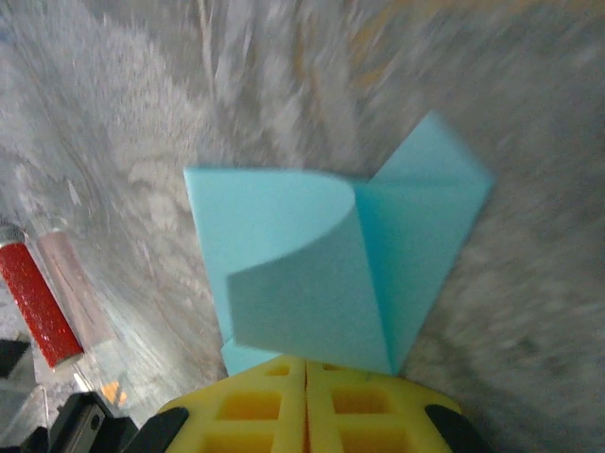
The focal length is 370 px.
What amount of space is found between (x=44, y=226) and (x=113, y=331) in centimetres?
16.8

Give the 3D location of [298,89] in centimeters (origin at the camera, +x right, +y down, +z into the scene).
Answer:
(-0.1, -2.6, 6.9)

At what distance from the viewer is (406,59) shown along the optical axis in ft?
0.172

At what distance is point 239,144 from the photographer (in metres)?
0.088

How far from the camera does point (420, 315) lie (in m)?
0.065

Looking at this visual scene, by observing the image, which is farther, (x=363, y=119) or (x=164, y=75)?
(x=164, y=75)

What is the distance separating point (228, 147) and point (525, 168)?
0.217ft

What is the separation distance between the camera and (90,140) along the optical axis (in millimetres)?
171

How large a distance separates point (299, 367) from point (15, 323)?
0.787 m

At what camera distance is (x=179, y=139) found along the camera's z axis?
10.8 centimetres

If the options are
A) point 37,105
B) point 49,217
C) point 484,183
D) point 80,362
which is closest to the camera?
point 484,183

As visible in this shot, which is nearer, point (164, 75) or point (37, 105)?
point (164, 75)

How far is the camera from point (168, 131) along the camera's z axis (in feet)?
0.365

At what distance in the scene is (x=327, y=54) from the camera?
62 millimetres

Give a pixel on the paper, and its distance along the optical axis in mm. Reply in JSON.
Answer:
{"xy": [312, 274], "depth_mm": 80}

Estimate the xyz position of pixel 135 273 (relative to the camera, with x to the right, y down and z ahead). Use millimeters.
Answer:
(-86, 24, 187)

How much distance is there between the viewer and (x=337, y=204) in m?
0.069

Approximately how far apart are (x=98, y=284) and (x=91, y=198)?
91 millimetres
